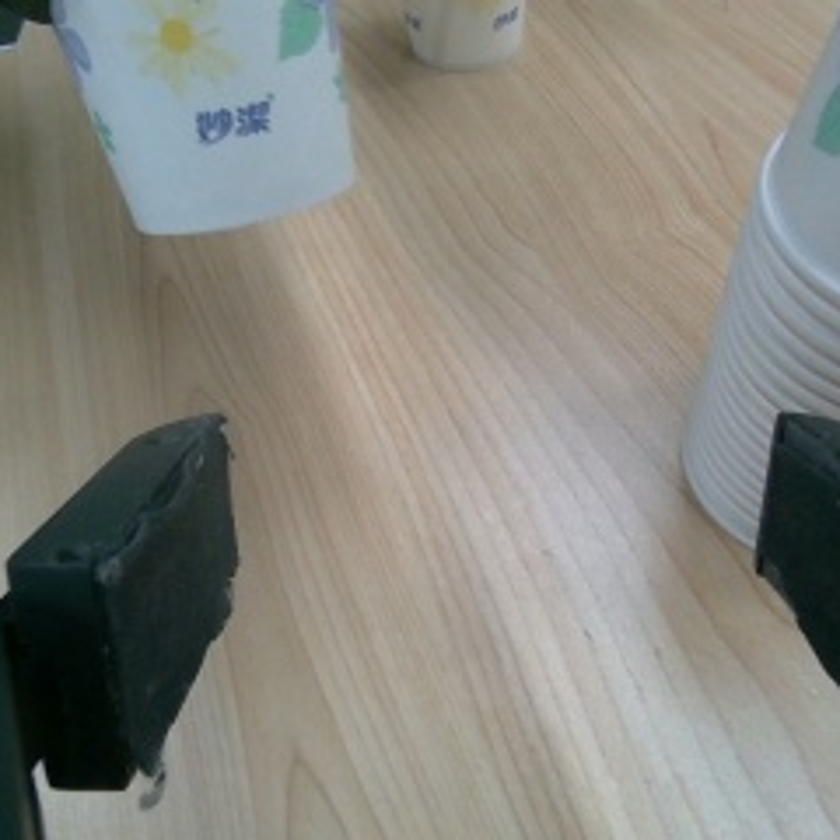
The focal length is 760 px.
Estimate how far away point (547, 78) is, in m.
0.339
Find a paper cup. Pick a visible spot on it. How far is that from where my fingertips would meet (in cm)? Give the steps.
Where the fingertips would meet: pixel (496, 463), depth ≈ 11.2 cm
Paper cup: pixel (208, 75), depth ≈ 14.8 cm
Forward = object depth - fingertip depth = 14.8 - 11.2 = 3.6 cm
Right of the fingertips ≈ -5.3 cm
Down from the fingertips ≈ -7.4 cm
Total distance = sqrt(forward^2 + right^2 + down^2) = sqrt(3.6^2 + (-5.3)^2 + (-7.4)^2) = 9.8 cm
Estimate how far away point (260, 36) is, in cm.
14.7
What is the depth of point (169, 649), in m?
0.077
